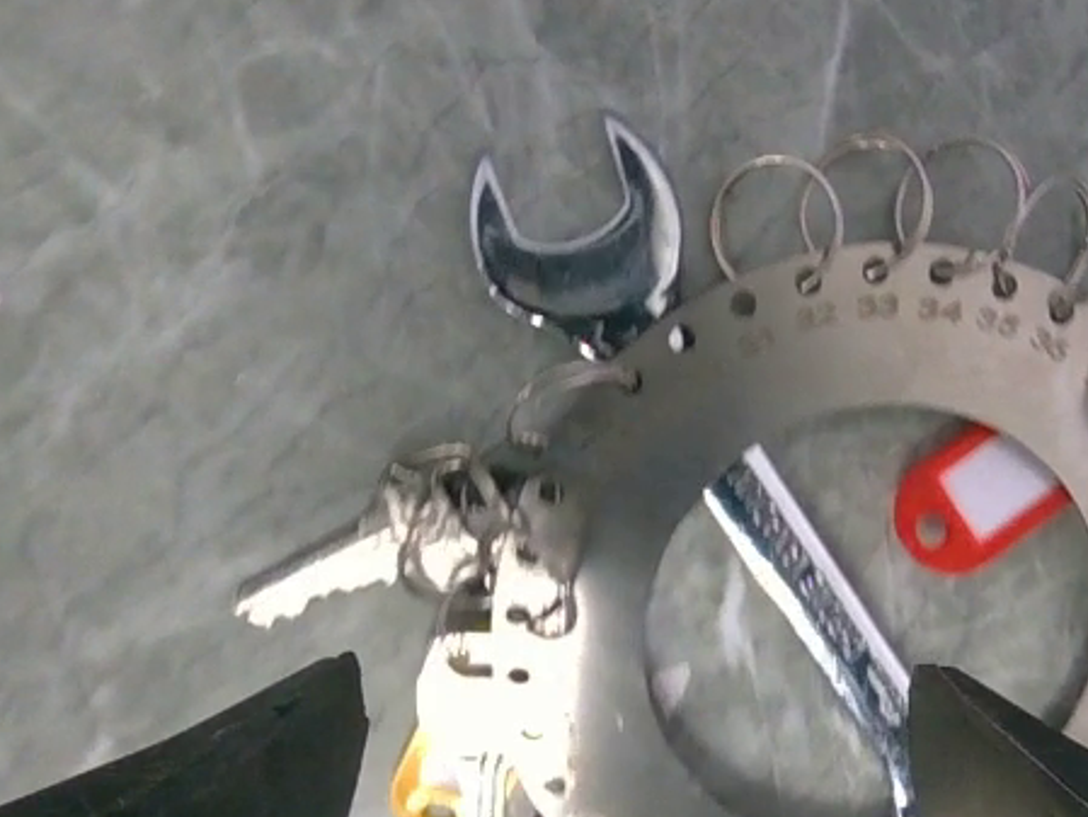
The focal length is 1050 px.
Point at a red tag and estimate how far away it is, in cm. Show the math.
Position in the image: (980, 495)
Edge pixels: (905, 547), (1030, 455)
Apparent size = √((1030 - 905)² + (547 - 455)²) = 155 px
Actual size ≈ 2.8 cm
Distance = focal length · actual size / apparent size = 1050 · 2.8 / 155 = 19.0 cm
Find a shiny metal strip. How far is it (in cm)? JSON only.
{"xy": [822, 619], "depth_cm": 19.9}
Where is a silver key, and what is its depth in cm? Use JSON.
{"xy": [323, 575], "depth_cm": 18.8}
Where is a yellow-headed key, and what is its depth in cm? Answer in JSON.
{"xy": [427, 789], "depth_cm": 20.1}
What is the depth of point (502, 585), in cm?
19.1
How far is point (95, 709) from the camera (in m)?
0.191
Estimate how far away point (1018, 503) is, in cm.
19.3
